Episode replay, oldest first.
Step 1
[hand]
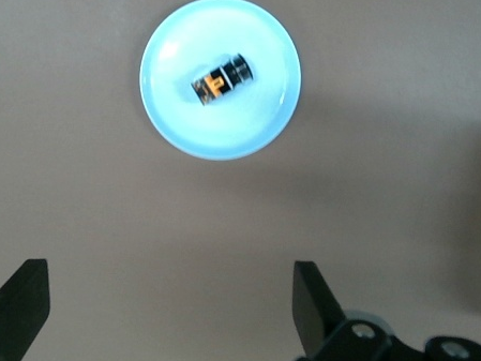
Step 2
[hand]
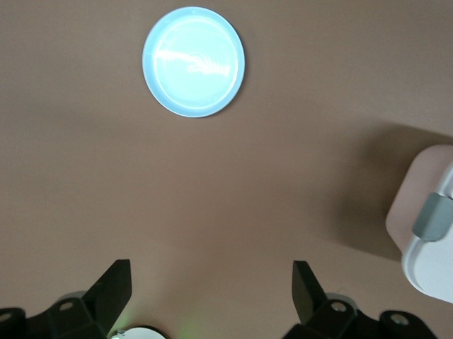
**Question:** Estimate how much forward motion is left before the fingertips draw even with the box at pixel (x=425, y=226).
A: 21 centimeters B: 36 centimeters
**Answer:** A

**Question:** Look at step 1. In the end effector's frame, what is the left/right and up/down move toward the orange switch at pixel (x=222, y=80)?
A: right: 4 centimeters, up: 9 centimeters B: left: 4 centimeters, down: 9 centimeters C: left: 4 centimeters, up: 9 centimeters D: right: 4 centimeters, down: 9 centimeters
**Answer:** A

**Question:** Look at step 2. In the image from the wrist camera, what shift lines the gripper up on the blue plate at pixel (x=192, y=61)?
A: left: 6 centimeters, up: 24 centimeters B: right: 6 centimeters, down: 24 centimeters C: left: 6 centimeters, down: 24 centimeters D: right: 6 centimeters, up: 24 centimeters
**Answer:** A

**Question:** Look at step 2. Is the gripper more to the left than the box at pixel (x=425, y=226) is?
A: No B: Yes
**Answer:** B

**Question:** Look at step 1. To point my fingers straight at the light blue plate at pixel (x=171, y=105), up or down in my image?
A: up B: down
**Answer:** A

